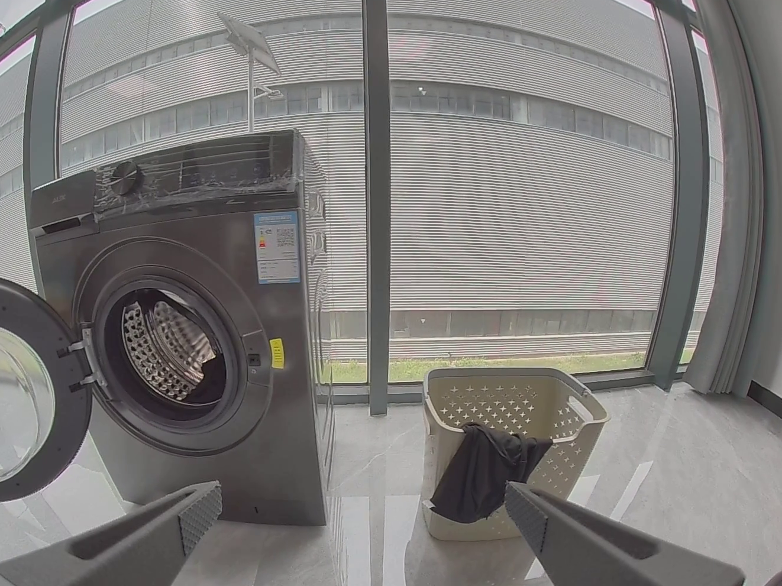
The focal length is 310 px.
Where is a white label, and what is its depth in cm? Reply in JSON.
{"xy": [277, 229], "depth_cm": 45.3}
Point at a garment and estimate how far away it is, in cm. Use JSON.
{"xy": [490, 459], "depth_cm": 48.4}
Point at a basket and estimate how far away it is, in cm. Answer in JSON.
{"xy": [541, 402], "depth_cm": 73.4}
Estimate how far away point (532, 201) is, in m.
1.03
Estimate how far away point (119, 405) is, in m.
0.58
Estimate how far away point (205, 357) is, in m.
0.86
